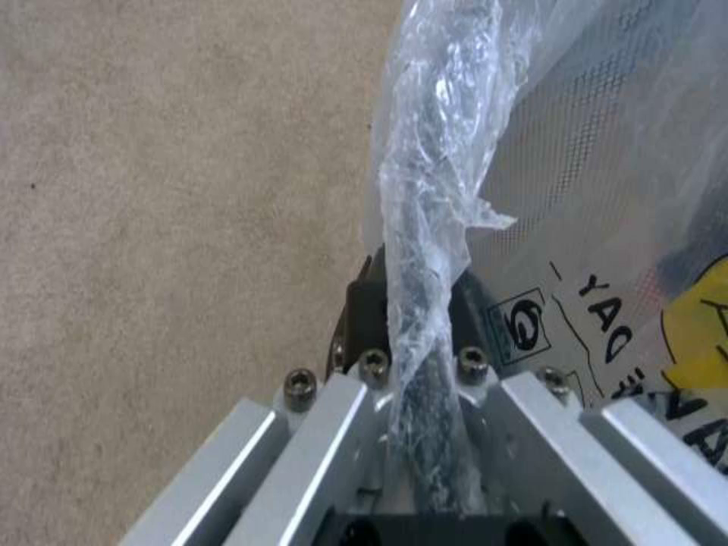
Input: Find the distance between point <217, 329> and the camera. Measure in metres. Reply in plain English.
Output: About 0.369 meters from the camera.
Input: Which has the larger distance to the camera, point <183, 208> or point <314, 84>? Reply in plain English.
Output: That's point <314, 84>.
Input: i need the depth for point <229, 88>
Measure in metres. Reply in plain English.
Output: Its depth is about 0.469 meters.
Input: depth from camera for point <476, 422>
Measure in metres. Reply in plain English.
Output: 0.099 meters from the camera.
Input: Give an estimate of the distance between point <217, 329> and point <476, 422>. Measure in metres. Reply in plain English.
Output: Around 0.323 meters, point to point.
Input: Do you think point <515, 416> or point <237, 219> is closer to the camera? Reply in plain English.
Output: Going with point <515, 416>.
